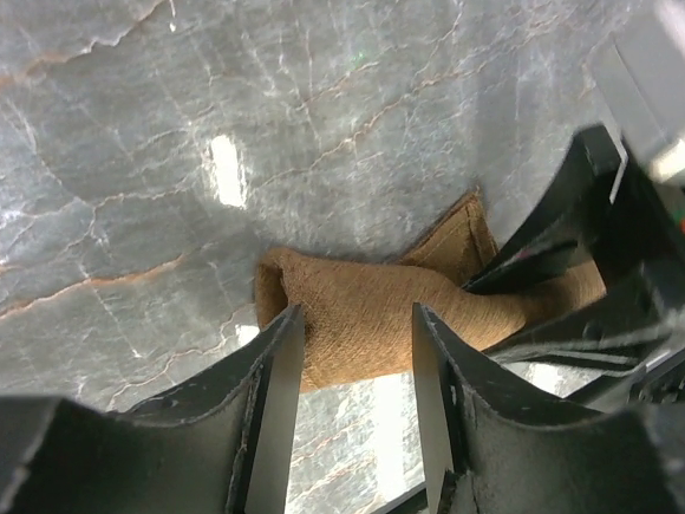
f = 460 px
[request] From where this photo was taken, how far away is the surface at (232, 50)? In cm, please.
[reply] 16.8
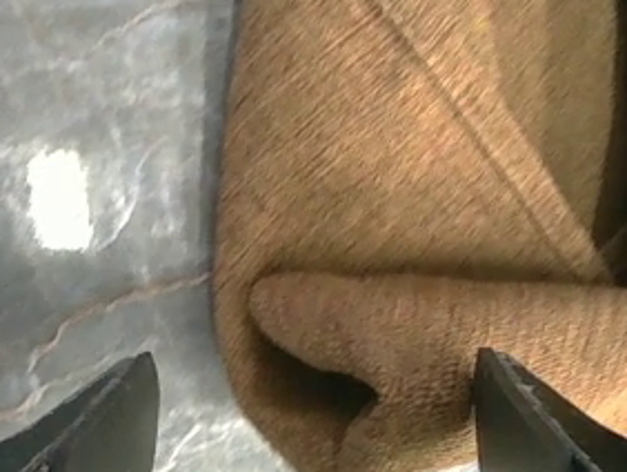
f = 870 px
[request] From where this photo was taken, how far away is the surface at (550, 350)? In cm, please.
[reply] 17.1
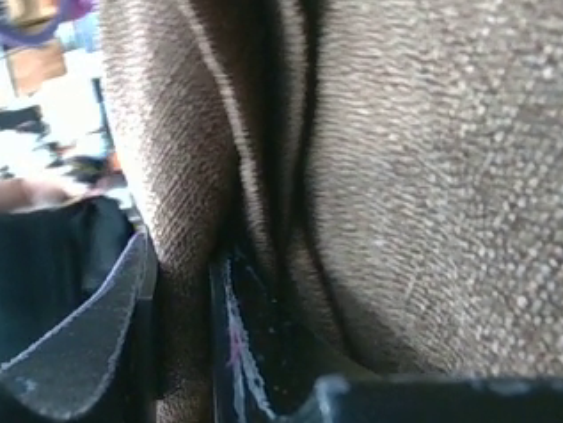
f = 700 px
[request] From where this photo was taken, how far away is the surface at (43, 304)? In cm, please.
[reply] 104.6
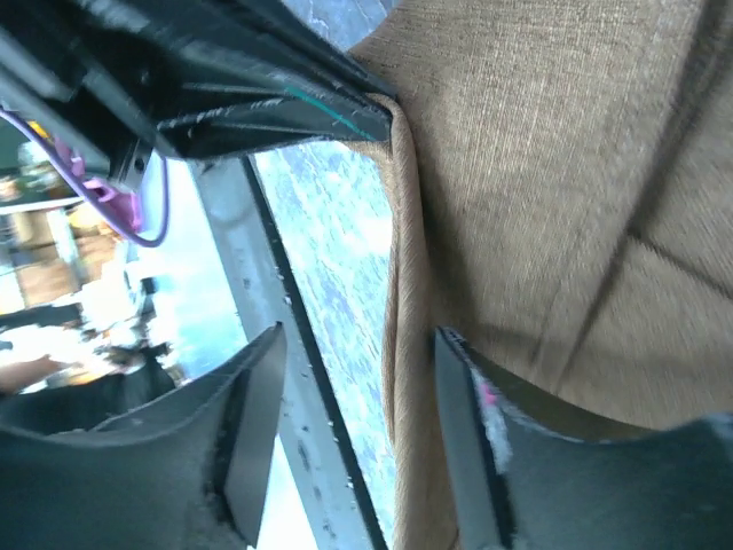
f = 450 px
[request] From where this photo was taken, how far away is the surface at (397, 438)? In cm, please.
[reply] 16.1
